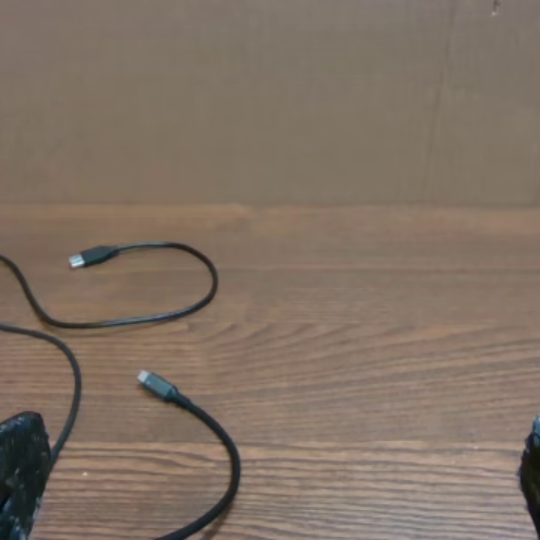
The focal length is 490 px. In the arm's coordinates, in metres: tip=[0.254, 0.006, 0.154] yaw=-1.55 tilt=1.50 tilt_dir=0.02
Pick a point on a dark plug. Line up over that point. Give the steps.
Dark plug: at (156, 386)
Where the gripper would land: below the picture
Offset right in the picture ≈ -0.090 m
Offset up in the picture ≈ 0.183 m
Picture right, in the arm's axes = (cos(yaw), sin(yaw)) = (cos(-1.55), sin(-1.55)) = (0.021, -1.000)
Picture up, in the arm's axes = (-sin(yaw), cos(yaw)) = (1.000, 0.021)
Move = offset right · picture right + offset up · picture up = -0.090 · (0.021, -1.000) + 0.183 · (1.000, 0.021) = (0.181, 0.094) m
Target = tip + move = (0.254, 0.006) + (0.181, 0.094) = (0.435, 0.100) m
Distance to move = √(0.181² + 0.094²) = 0.204 m
Lined up already (within 0.02 m)? 0.204 ≥ 0.02, so no
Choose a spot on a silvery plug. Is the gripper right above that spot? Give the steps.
Silvery plug: at (87, 258)
Where the gripper would land: below the picture
Offset right in the picture ≈ -0.203 m
Offset up in the picture ≈ 0.361 m
Picture right, in the arm's axes = (cos(yaw), sin(yaw)) = (cos(-1.55), sin(-1.55)) = (0.021, -1.000)
Picture up, in the arm's axes = (-sin(yaw), cos(yaw)) = (1.000, 0.021)
Move = offset right · picture right + offset up · picture up = -0.203 · (0.021, -1.000) + 0.361 · (1.000, 0.021) = (0.357, 0.211) m
Target = tip + move = (0.254, 0.006) + (0.357, 0.211) = (0.611, 0.217) m
Distance to move = √(0.357² + 0.211²) = 0.415 m
Lined up (within 0.02 m)? 0.415 ≥ 0.02, so no
